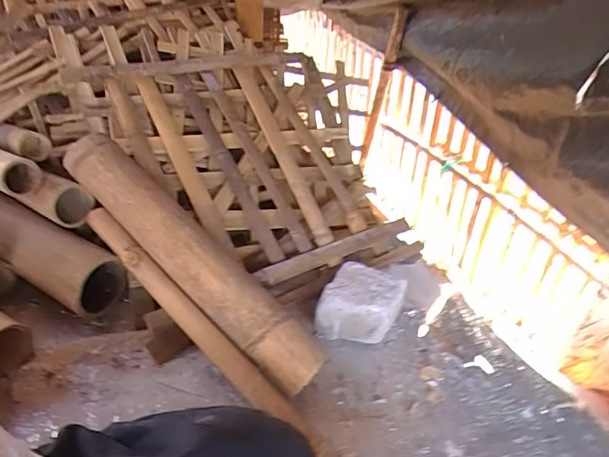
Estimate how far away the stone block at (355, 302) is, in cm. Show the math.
Edge pixels: (360, 263), (329, 339)
Real span ≈ 14.1 cm
Span in pixels = √((360 - 329)² + (339 - 263)²) = 82 px
Focal length ≈ 490 px
Distance = focal length · real span / span in pixels = 490 · 14.1 / 82 = 84.3 cm
